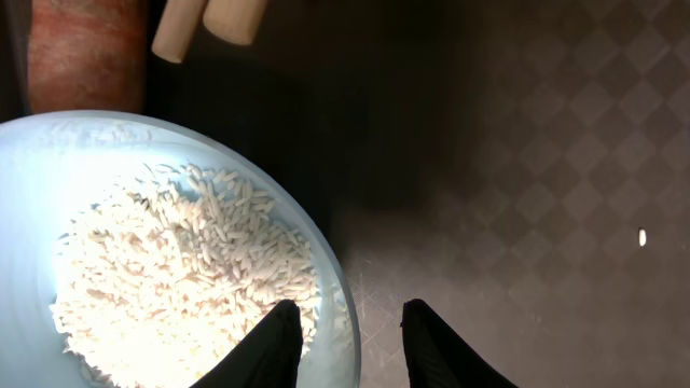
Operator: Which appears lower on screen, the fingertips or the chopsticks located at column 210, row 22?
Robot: the fingertips
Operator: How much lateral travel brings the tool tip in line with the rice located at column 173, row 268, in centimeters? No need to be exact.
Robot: 6 to the left
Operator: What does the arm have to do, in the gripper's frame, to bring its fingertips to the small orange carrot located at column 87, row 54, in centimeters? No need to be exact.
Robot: 7 to the left, 7 up, 3 forward
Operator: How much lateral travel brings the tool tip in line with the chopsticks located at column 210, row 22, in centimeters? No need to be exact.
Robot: 2 to the left
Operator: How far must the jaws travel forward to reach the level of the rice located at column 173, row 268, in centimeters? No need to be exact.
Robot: 2
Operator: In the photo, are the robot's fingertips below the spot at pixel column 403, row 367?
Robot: no
